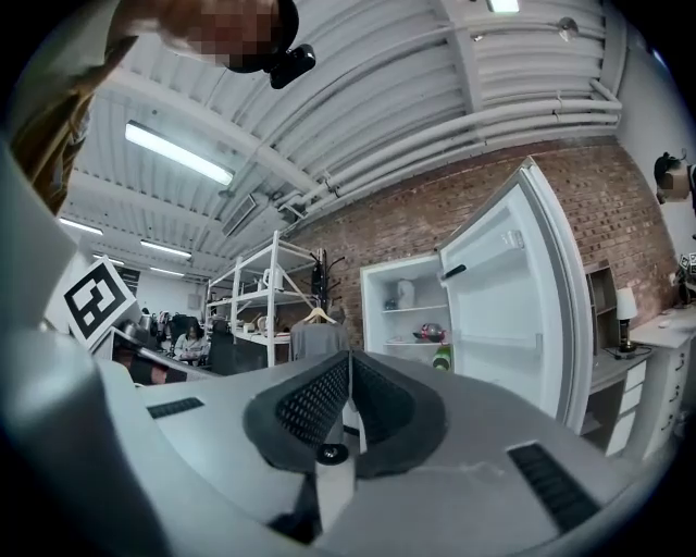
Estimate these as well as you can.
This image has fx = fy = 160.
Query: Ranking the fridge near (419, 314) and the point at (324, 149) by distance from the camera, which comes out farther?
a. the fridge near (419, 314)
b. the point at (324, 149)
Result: b.
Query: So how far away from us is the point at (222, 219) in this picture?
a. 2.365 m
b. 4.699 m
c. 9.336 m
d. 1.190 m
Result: a.
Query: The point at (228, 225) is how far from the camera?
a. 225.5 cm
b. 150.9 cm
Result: a.
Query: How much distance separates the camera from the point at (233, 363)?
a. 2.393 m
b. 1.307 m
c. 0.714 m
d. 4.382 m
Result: b.
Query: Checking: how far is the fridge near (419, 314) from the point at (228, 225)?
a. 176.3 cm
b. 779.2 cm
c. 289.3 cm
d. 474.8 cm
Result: c.
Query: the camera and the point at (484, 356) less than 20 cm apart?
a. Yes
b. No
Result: b.
